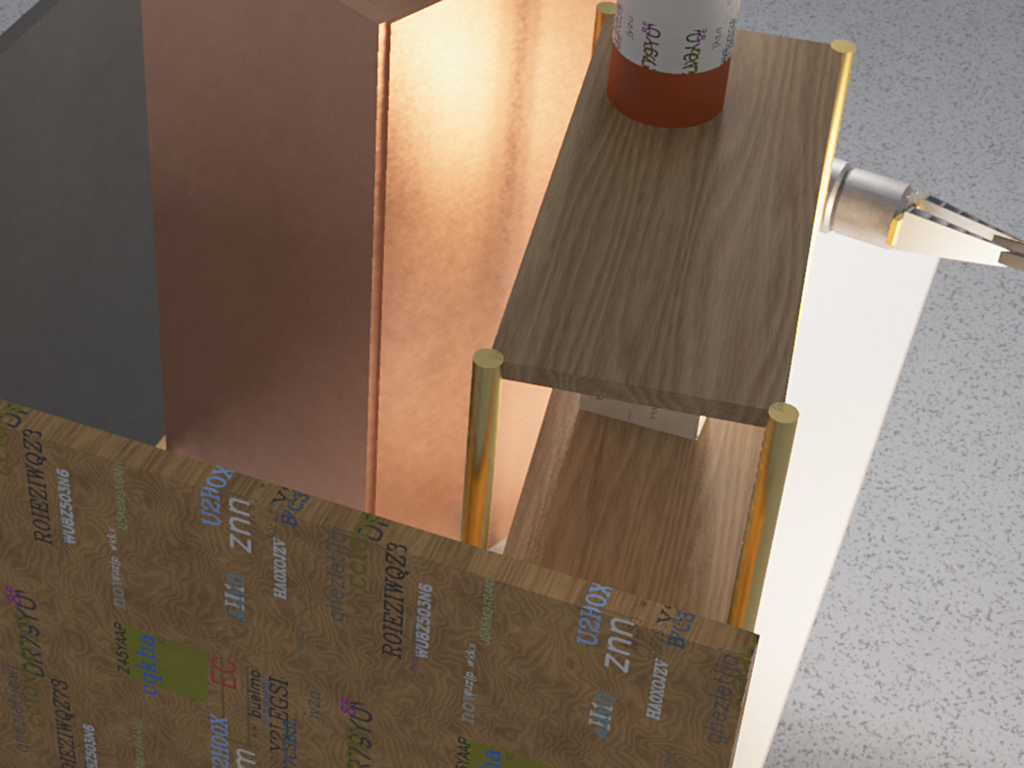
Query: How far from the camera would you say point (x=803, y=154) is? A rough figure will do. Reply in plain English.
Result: Somewhere near 128 centimetres.
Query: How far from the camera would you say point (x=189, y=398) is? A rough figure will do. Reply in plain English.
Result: Somewhere near 173 centimetres.
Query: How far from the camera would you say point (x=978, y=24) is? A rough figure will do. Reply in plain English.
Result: Somewhere near 390 centimetres.
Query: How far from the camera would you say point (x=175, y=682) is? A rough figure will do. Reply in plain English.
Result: Somewhere near 130 centimetres.
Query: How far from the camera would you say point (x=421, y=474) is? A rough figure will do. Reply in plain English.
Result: Somewhere near 163 centimetres.
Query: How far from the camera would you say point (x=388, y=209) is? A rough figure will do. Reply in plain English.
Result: Somewhere near 142 centimetres.
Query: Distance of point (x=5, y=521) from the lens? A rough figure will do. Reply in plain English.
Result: Depth: 126 centimetres.
